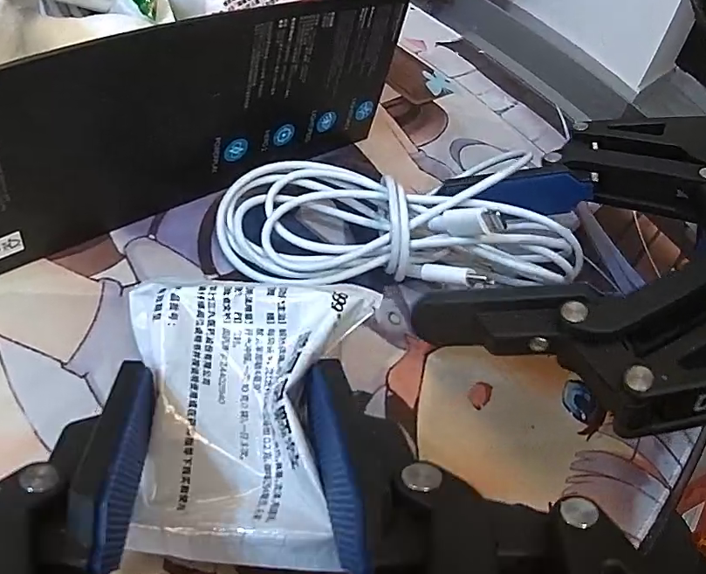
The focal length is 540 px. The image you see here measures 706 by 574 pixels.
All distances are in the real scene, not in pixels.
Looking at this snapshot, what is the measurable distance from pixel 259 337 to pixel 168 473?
1.52 inches

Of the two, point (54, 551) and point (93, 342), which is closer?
point (54, 551)

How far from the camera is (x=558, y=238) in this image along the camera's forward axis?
0.178 meters

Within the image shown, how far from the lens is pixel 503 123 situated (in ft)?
0.890

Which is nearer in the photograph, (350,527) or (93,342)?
(350,527)

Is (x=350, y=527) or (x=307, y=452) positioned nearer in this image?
(x=350, y=527)

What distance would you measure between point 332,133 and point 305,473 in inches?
5.44

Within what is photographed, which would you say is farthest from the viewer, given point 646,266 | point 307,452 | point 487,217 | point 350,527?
point 646,266

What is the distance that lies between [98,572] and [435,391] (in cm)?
11.7

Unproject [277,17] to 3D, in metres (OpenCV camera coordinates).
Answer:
(-0.020, -0.079, 0.143)

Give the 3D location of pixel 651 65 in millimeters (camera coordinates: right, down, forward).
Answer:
(881, -575, 1257)

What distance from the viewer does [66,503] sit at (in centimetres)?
6.9

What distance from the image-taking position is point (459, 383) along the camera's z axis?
166mm

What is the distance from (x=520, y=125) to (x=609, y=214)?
0.227 feet

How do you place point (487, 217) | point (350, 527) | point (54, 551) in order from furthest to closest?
point (487, 217) > point (350, 527) > point (54, 551)

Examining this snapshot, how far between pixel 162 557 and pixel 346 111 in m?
0.166

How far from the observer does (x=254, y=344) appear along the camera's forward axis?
12.6 cm

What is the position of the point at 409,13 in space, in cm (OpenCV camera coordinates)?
(4.6, -18.3, 33.4)

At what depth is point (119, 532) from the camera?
75mm

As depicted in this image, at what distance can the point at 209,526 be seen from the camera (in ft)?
0.341

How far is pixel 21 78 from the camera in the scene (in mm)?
100

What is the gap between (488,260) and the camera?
0.582 ft

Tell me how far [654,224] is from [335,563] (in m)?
0.241
